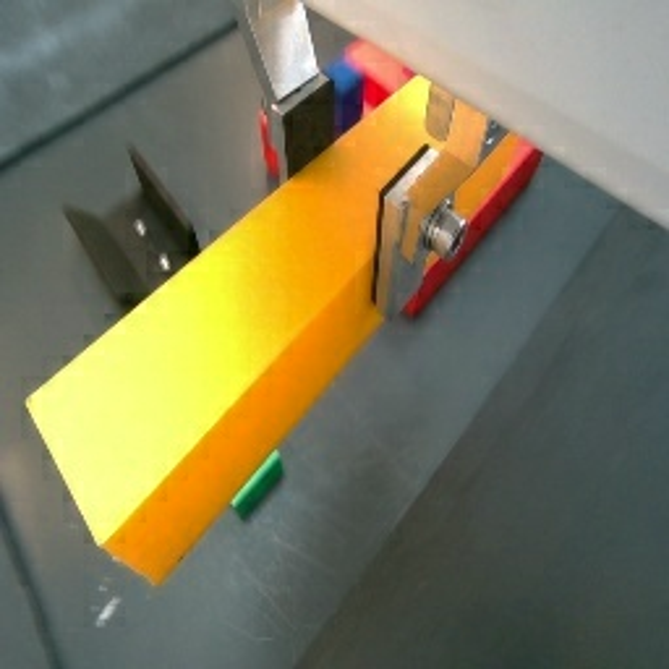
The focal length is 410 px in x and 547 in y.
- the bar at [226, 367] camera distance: 11.2 cm.
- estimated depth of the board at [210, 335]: 11.6 cm.
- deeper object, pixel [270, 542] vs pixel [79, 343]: Pixel [79, 343].
